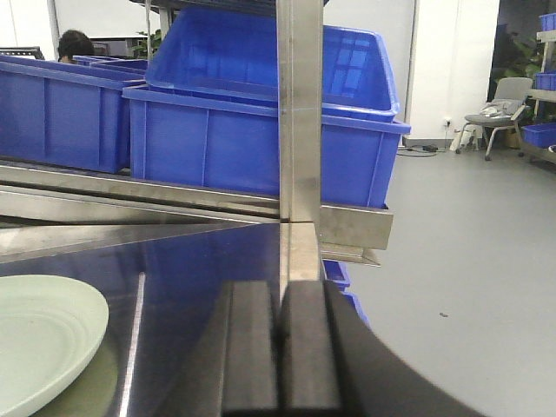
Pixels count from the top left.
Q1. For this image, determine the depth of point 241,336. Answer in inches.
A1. 3.6 in

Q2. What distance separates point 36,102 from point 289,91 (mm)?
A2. 473 mm

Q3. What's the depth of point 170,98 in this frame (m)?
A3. 0.700 m

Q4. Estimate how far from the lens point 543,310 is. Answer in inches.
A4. 76.4 in

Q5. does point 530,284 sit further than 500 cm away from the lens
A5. no

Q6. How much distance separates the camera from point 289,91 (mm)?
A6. 627 mm

